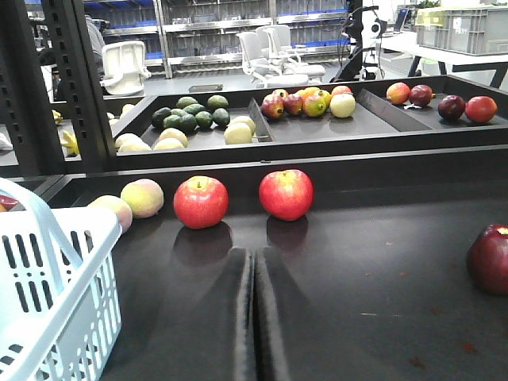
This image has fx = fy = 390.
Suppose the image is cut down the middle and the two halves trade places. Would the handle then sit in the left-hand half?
no
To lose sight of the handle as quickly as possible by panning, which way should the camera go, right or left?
right
